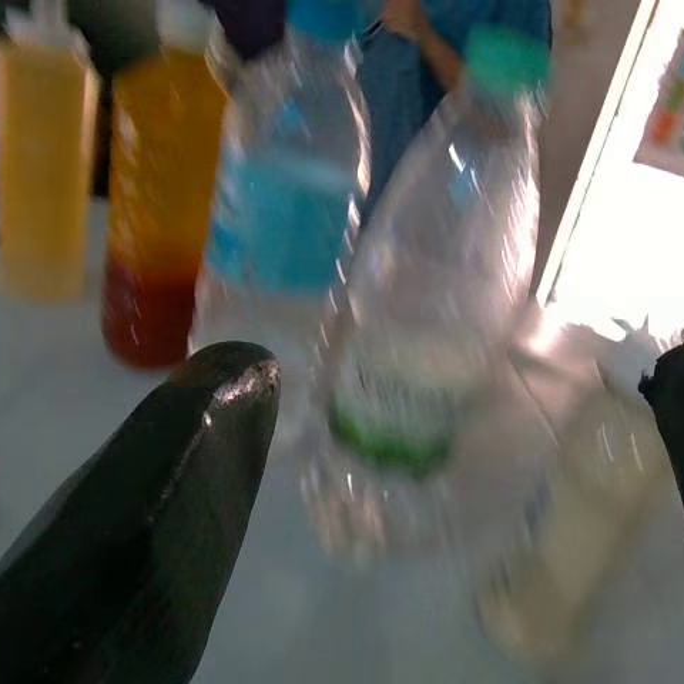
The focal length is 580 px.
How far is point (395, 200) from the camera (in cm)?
22.8
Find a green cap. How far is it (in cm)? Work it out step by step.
Position in the image: (508, 63)
Opposite edges: (466, 60), (547, 60)
Size in the image = 547 - 466 = 81 px
True size ≈ 3.0 cm
Distance = focal length · true size / size in the image = 580 · 3.0 / 81 = 21.5 cm
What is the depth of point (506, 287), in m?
0.231
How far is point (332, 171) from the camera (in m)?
0.255
